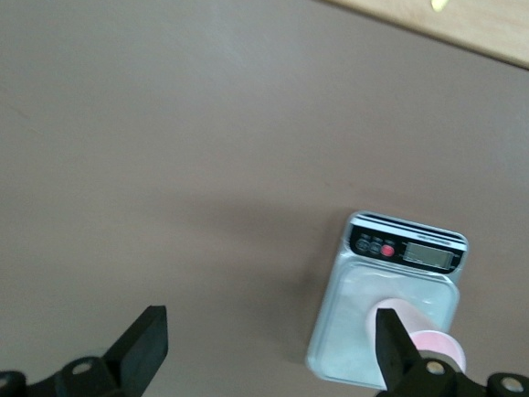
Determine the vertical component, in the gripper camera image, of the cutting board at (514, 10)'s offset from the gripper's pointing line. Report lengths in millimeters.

up 223 mm

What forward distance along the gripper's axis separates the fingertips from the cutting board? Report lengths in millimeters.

approx. 226 mm

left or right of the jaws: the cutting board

right

